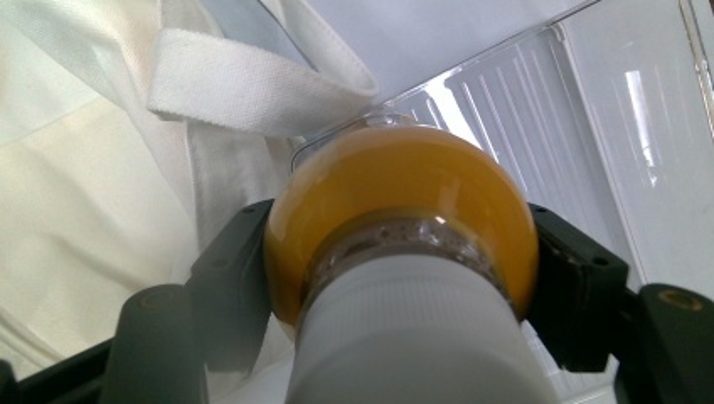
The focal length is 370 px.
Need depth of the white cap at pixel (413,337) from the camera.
Around 50 mm.
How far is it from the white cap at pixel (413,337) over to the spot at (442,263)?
It comes to 18 mm.
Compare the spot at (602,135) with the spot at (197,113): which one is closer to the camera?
It's the spot at (197,113).
